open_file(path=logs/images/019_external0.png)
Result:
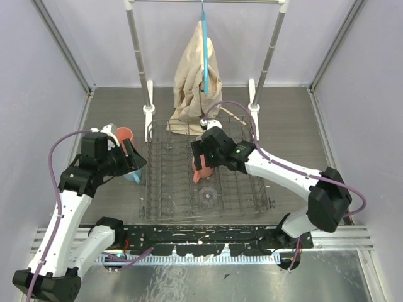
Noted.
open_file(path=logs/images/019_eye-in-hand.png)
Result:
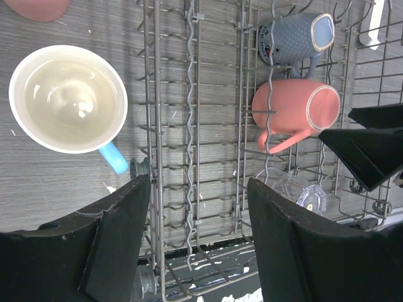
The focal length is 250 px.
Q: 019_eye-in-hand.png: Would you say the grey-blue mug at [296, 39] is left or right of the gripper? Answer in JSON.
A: {"estimate": "right"}
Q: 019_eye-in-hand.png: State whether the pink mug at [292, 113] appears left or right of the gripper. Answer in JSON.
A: {"estimate": "right"}
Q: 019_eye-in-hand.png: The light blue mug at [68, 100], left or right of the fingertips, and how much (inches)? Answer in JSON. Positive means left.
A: {"left_in": 5.7}
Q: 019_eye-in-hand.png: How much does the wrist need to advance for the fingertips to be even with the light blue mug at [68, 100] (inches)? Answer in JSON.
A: {"estimate_in": 5.2}
